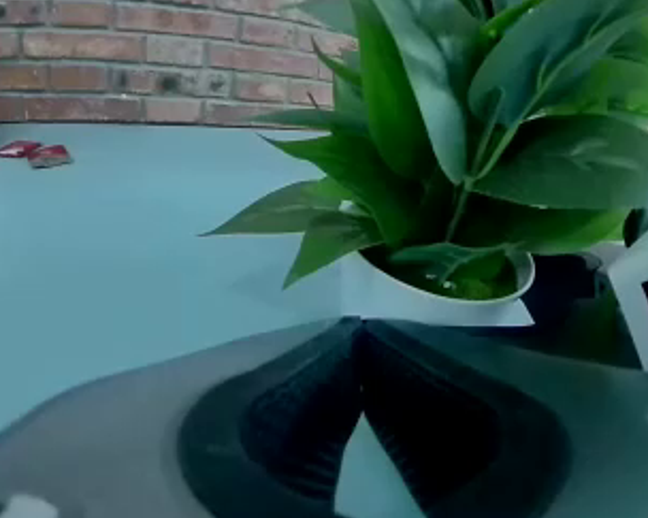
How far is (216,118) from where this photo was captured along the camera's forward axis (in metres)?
0.593

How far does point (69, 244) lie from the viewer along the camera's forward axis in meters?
0.244

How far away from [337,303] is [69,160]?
0.406 meters

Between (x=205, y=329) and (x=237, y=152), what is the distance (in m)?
0.347

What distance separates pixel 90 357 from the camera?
0.573 feet

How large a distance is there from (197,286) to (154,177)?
207 millimetres

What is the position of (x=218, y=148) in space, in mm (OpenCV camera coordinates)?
(-174, -172, 489)

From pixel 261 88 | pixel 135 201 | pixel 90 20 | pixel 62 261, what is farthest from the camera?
pixel 261 88

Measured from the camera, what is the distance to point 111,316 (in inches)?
7.90

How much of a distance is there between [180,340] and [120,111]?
1.747 feet

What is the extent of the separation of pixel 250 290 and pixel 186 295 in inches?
1.81

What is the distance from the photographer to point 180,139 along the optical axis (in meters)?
0.495

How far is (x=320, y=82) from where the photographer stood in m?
0.630

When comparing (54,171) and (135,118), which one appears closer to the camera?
(54,171)

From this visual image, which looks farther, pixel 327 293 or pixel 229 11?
pixel 229 11

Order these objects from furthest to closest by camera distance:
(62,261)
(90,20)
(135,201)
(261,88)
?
(261,88) → (90,20) → (135,201) → (62,261)

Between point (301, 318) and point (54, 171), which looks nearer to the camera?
point (301, 318)

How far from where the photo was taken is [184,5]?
0.440m

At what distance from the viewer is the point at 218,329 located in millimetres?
212

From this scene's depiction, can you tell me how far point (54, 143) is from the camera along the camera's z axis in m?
0.401

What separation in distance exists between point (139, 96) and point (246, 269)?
48.2 centimetres

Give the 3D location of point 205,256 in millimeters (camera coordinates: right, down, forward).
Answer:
(-98, 1, 268)

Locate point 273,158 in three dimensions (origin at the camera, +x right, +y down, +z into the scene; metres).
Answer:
(-0.080, -0.152, 0.479)
